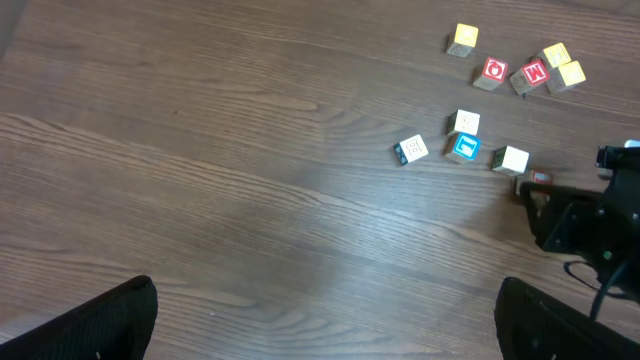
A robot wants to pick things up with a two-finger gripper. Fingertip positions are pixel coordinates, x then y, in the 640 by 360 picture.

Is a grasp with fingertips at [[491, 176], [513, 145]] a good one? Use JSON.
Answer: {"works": true}

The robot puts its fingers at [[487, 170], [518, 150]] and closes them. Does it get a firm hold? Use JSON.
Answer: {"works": true}

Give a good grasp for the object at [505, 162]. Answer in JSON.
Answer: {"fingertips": [[476, 168], [533, 157]]}

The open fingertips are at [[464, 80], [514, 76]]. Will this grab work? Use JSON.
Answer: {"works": false, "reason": "blocked"}

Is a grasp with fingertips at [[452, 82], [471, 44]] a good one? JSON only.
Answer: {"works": false, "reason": "misses"}

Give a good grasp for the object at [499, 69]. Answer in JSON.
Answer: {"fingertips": [[471, 99], [502, 57]]}

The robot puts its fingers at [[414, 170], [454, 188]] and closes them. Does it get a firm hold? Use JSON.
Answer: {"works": false, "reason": "misses"}

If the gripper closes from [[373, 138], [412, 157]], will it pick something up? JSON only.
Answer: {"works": false, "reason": "finger_hits_object"}

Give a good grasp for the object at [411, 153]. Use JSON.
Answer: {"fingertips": [[389, 162], [428, 144]]}

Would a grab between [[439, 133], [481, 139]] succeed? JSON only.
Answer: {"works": true}

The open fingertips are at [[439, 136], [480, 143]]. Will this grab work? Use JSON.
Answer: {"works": true}

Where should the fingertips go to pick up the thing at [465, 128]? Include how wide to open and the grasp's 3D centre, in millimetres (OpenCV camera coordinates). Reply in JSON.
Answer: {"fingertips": [[434, 138], [483, 151]], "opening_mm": 70, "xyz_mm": [192, -50, 453]}

